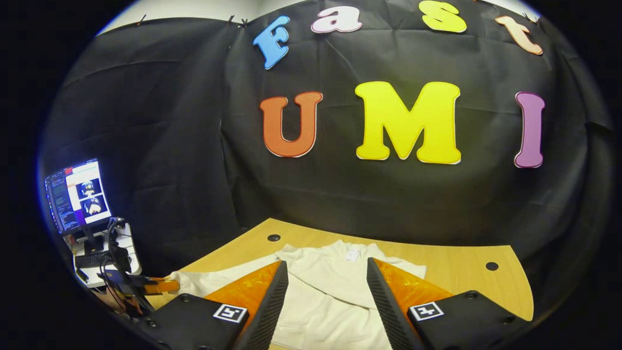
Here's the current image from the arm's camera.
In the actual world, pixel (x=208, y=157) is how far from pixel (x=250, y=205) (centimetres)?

37.4

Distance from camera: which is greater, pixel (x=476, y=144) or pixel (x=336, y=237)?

pixel (x=336, y=237)

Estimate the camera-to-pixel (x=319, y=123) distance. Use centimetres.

72.6

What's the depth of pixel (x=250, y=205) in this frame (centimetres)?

101.0

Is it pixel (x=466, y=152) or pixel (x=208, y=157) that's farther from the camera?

pixel (x=208, y=157)

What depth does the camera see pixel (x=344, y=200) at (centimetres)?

73.7

